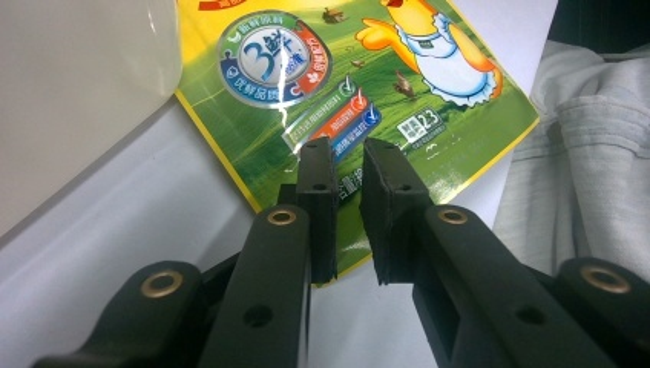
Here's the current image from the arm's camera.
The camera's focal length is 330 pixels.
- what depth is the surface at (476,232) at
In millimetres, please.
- 69 millimetres
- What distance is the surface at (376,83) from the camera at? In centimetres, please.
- 12.5 centimetres
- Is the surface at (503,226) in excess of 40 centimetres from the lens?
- nope
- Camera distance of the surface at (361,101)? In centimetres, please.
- 12.0 centimetres
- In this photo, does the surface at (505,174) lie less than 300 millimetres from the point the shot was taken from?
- yep
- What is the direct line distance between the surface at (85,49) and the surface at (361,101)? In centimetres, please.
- 8.1 centimetres
